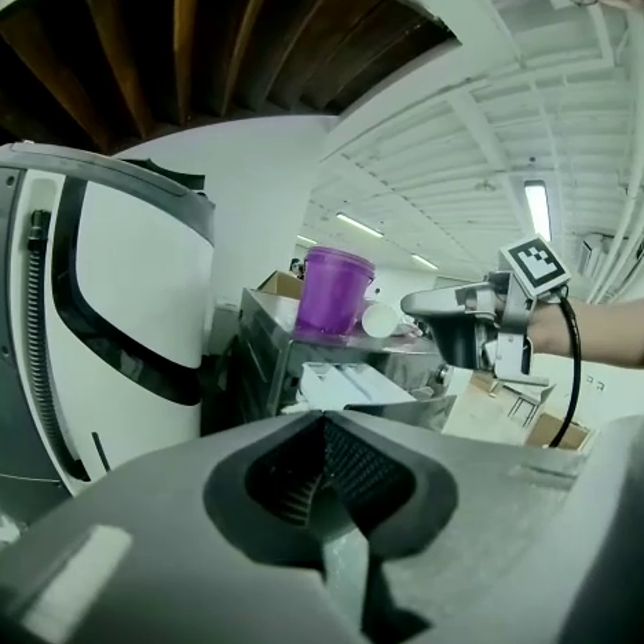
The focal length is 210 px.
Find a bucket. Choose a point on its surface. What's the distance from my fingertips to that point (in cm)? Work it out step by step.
Where the fingertips would meet: pixel (331, 401), depth ≈ 11.0 cm
Bucket: pixel (333, 292), depth ≈ 42.8 cm
Forward = object depth - fingertip depth = 42.8 - 11.0 = 31.8 cm
Right of the fingertips ≈ 2.6 cm
Down from the fingertips ≈ -8.3 cm
Total distance = sqrt(forward^2 + right^2 + down^2) = sqrt(31.8^2 + 2.6^2 + (-8.3)^2) = 33.0 cm
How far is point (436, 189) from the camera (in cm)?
226.6
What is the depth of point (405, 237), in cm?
416.9
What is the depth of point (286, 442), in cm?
7.9
